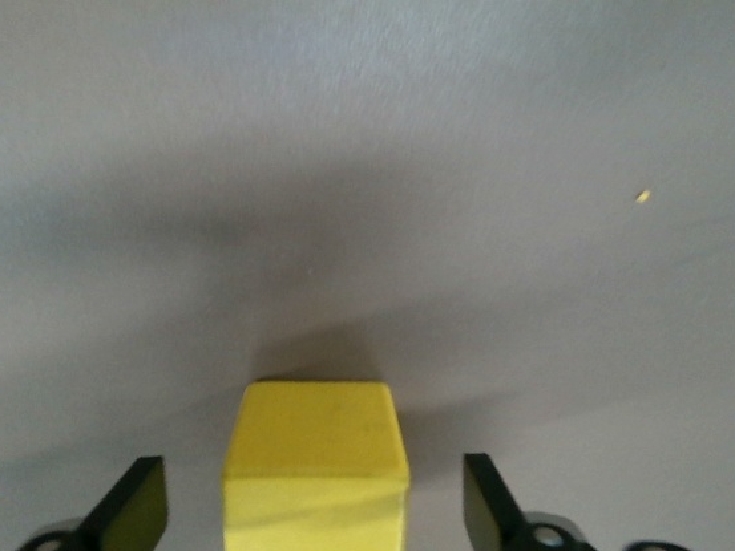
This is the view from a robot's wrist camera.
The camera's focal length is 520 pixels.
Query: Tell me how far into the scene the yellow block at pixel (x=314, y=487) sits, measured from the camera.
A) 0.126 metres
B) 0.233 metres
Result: A)
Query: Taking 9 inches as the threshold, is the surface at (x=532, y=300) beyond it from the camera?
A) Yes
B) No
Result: B)
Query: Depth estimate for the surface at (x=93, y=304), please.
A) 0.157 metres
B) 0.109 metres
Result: A)
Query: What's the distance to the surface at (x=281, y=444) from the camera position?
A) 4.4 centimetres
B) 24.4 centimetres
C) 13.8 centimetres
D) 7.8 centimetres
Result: C)
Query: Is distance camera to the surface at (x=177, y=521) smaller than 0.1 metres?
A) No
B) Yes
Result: A)
